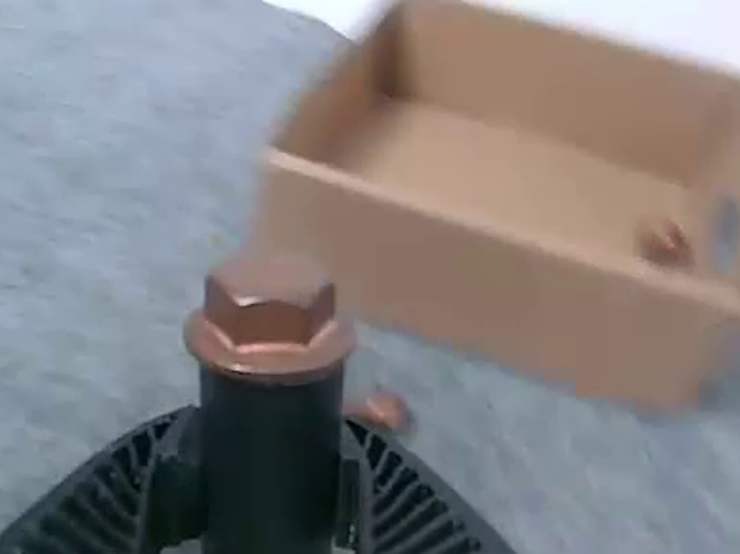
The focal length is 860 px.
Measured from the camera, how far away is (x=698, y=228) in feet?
1.412

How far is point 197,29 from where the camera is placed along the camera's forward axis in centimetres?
52.4

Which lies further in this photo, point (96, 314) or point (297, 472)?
point (96, 314)

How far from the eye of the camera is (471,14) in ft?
1.508

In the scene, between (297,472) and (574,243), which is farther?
(574,243)

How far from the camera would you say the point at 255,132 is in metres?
0.454

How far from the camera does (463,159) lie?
0.463 metres

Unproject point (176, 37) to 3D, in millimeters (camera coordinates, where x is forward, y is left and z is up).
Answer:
(512, 116, 144)

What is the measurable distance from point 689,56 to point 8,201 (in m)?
0.344

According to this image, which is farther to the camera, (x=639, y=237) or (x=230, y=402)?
(x=639, y=237)

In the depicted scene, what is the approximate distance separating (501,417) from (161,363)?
13.4cm

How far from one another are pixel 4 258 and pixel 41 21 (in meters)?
0.206

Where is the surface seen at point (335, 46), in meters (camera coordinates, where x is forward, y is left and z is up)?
(0.535, 0.021, 0.143)

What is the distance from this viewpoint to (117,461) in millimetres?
109

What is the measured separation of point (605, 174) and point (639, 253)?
6.2 centimetres

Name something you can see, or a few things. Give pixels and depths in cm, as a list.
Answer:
- sleeved bolt [266,392]: 10.6 cm

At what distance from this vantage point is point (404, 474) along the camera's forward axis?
0.110 m

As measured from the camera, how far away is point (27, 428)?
30.1cm
